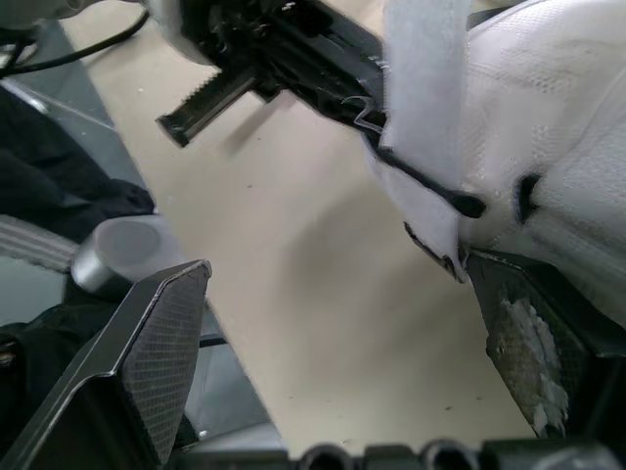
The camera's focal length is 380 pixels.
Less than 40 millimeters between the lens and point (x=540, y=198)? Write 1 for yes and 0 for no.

0

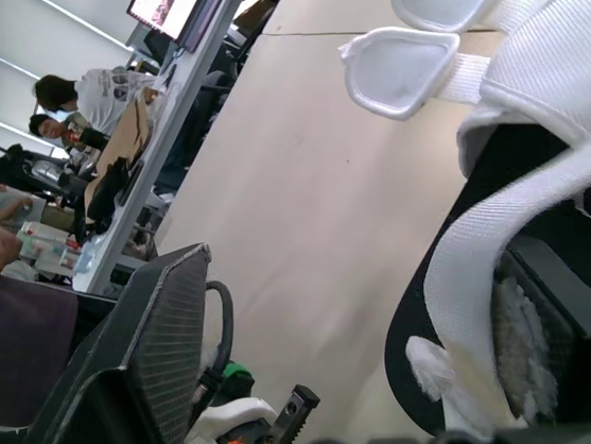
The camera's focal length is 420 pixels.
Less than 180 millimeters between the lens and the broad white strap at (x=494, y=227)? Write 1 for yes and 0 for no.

1

